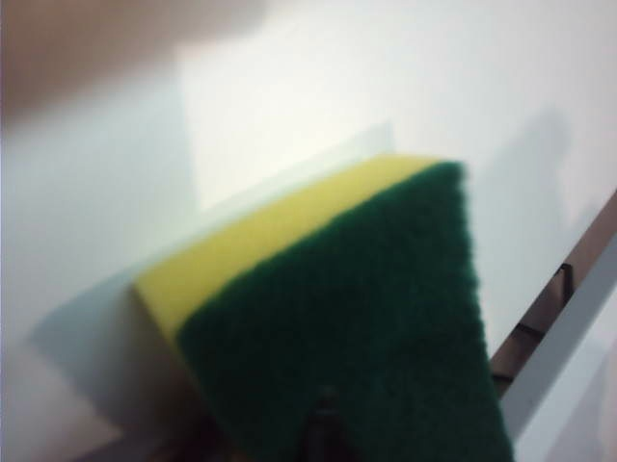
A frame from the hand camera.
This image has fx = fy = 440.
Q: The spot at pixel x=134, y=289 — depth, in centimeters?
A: Looking through the camera, the spot at pixel x=134, y=289 is about 8.4 cm away.
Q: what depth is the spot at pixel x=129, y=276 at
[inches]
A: In this image, the depth of the spot at pixel x=129, y=276 is roughly 3.3 in.
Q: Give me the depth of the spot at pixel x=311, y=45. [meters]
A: Seen from the camera, the spot at pixel x=311, y=45 lies at a depth of 0.100 m.
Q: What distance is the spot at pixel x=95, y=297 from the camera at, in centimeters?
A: Seen from the camera, the spot at pixel x=95, y=297 lies at a depth of 8.0 cm.
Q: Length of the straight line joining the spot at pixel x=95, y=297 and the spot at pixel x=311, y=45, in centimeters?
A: distance from the spot at pixel x=95, y=297 to the spot at pixel x=311, y=45 is roughly 7.0 cm
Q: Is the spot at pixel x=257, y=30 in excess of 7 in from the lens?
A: No
